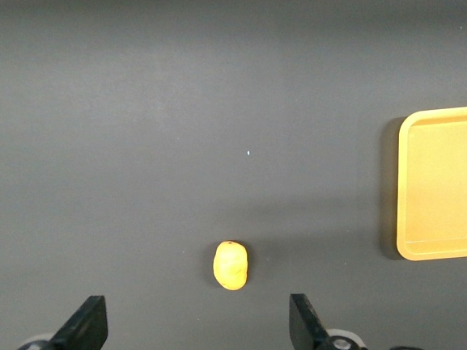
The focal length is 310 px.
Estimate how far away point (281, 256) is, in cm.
58.5
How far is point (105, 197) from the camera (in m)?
0.57
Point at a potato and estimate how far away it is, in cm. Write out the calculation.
Position in the image: (231, 264)
Edges: (230, 241), (230, 290)
Size in pixels = 290 - 241 = 49 px
Actual size: about 8.7 cm
Depth = focal length * actual size / size in pixels = 310 * 8.7 / 49 = 55.0 cm
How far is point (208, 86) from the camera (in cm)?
52.9
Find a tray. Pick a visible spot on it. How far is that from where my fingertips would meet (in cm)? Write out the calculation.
Where the fingertips would meet: pixel (198, 315), depth: about 16.4 cm
Tray: pixel (439, 185), depth: about 55.2 cm
Forward = object depth - fingertip depth = 55.2 - 16.4 = 38.8 cm
Right of the fingertips: about 40.3 cm
Down from the fingertips: about -8.2 cm
Straight-line distance = sqrt(forward^2 + right^2 + down^2) = sqrt(38.8^2 + 40.3^2 + (-8.2)^2) = 56.5 cm
